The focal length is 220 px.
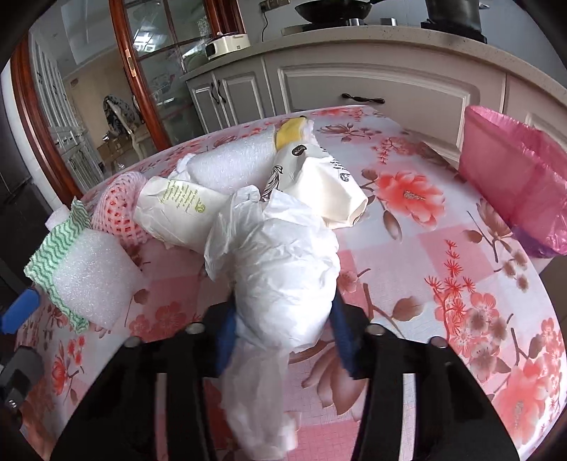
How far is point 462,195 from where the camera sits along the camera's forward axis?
16.9cm

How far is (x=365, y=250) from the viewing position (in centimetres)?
15.1

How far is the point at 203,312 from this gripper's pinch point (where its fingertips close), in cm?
6.2

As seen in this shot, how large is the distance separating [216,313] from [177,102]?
65.06 inches

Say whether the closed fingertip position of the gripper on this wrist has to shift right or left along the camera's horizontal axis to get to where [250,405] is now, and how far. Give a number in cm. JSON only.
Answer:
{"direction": "left", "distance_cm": 1.7}

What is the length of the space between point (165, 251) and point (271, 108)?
0.759 m

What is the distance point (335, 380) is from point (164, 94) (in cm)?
168.4

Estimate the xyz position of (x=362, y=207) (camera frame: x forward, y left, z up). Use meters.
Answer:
(0.160, -0.060, 0.021)

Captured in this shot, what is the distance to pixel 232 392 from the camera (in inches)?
3.30

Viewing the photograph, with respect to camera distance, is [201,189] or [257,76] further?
[257,76]

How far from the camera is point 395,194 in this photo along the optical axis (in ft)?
0.608

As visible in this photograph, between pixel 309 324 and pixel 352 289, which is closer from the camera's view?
pixel 309 324

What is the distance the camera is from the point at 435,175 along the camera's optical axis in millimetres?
196

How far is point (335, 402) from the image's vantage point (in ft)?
0.288

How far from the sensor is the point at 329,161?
0.524 feet

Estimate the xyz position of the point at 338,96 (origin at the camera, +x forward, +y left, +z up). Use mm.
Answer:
(530, -154, 398)

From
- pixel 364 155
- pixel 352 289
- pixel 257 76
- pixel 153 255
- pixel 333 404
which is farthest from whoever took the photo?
pixel 257 76

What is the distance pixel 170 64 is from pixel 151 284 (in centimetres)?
162.2

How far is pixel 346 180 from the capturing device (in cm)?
15.3

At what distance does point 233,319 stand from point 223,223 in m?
0.053

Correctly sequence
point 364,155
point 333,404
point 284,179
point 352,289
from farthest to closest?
point 364,155 > point 284,179 > point 352,289 > point 333,404

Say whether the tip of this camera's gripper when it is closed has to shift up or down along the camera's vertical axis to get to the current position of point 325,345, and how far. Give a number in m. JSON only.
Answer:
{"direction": "down", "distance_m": 0.027}

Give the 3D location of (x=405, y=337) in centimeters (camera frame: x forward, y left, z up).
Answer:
(10.3, -7.0, -6.0)

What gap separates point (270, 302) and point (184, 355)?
4.3 centimetres

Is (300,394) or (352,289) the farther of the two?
(352,289)

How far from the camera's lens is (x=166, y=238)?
0.154 m

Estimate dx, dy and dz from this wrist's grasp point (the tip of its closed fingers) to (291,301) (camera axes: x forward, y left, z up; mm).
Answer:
(-38, -2, 8)
